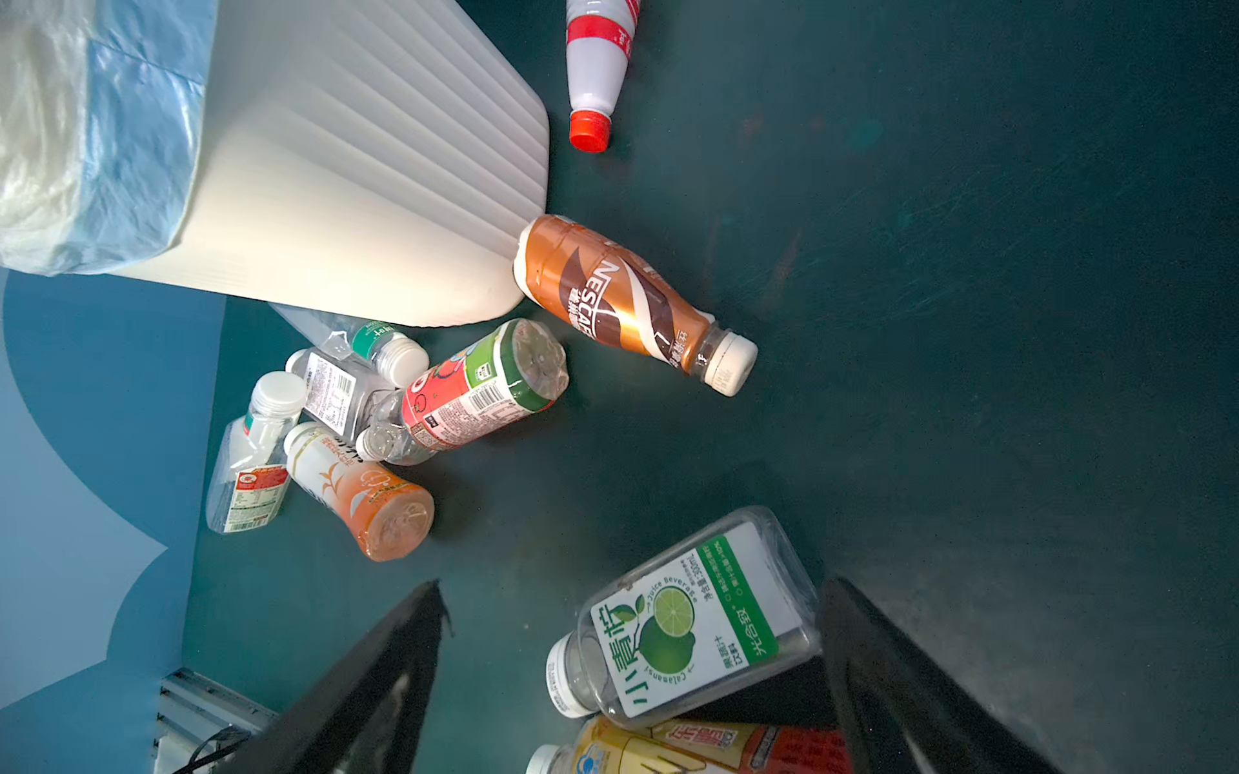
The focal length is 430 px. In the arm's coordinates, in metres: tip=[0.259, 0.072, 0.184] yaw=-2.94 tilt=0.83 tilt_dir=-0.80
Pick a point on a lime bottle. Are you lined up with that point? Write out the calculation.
Lime bottle: at (703, 622)
Where the gripper would land if lowered vertically: (763, 518)
Gap right in the picture ≈ -0.030 m
Gap up in the picture ≈ -0.046 m
Picture right, in the arm's axes = (cos(yaw), sin(yaw)) = (cos(-2.94), sin(-2.94)) = (-0.980, -0.200)
Picture up, in the arm's axes = (-sin(yaw), cos(yaw)) = (0.200, -0.980)
Move = gap right × picture right + gap up × picture up = -0.030 × (-0.980, -0.200) + (-0.046) × (0.200, -0.980) = (0.020, 0.051) m
Target = tip + move = (0.259, 0.072) + (0.020, 0.051) = (0.279, 0.123) m
Length of the move = √(0.020² + 0.051²) = 0.055 m
Lined up (within 0.02 m)? 0.055 ≥ 0.02, so no
